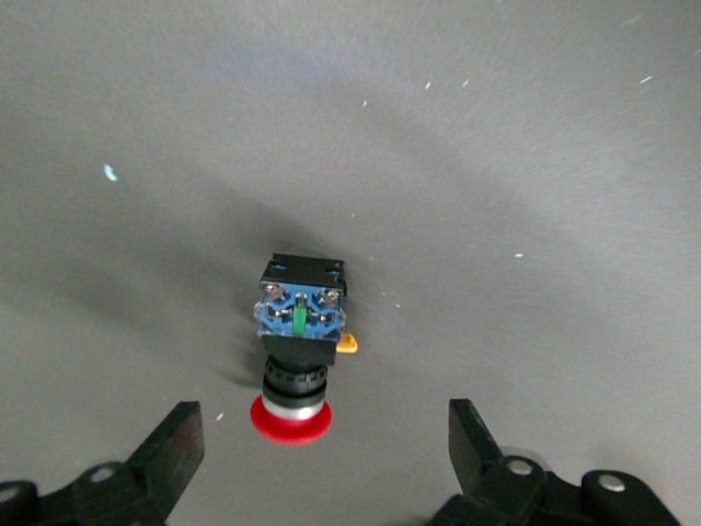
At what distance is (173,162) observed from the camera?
177 mm

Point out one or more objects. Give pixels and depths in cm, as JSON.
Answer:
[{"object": "red-capped button", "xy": [298, 344], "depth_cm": 17.6}]

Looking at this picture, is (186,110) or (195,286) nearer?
(186,110)

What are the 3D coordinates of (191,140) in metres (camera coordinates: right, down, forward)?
(-0.067, -0.052, 0.173)

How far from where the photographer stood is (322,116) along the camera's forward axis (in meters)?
0.170

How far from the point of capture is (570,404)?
0.754 ft

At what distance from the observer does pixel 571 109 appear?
170mm

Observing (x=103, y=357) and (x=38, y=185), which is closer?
(x=38, y=185)

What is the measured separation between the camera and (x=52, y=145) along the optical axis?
17.3 cm

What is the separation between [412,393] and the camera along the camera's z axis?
0.225 meters

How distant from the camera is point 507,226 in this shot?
18.9 centimetres

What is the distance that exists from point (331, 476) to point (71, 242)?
185mm

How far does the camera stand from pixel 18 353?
21.3 centimetres

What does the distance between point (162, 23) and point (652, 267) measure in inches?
9.22

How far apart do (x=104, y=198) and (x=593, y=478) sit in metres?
0.200

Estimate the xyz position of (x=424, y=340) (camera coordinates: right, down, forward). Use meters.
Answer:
(0.035, 0.036, 0.212)

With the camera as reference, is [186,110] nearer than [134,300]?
Yes

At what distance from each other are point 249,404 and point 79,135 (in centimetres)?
15.0
